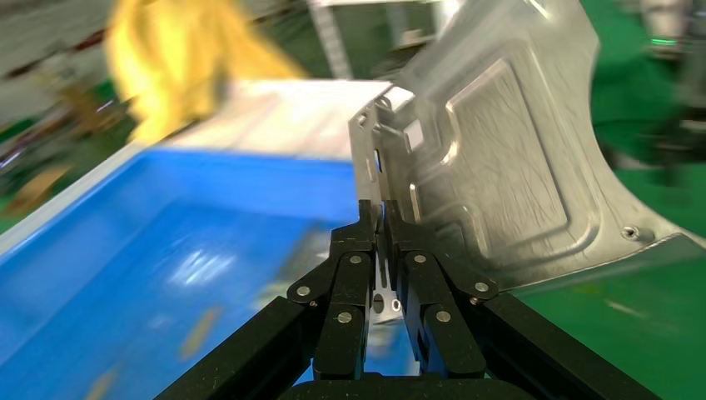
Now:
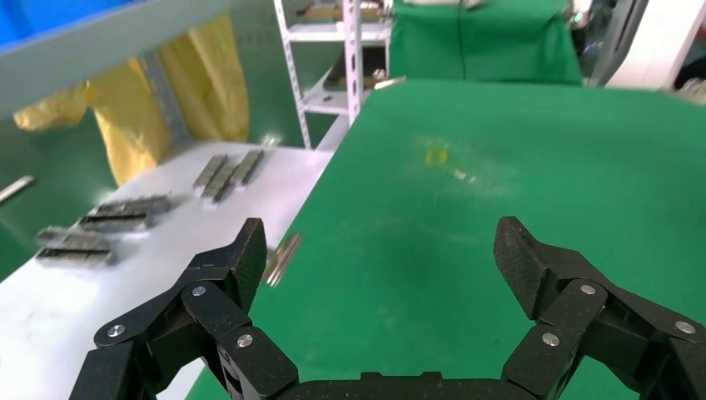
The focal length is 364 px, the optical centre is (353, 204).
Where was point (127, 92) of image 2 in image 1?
hidden
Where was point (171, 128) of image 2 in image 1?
hidden
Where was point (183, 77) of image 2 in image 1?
hidden
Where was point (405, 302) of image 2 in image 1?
out of view
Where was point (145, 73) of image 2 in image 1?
hidden
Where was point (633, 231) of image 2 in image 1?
out of view
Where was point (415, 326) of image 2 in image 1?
out of view
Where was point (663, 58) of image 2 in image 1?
out of view
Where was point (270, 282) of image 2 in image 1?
out of view
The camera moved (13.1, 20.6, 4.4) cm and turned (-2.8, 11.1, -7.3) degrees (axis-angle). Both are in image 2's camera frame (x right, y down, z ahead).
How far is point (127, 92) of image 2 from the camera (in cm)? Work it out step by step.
Same point in image 1: hidden, so can't triangulate
Depth by eye: about 73.4 cm
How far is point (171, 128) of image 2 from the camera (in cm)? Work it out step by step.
Same point in image 1: hidden, so can't triangulate
Depth by eye: about 84.8 cm
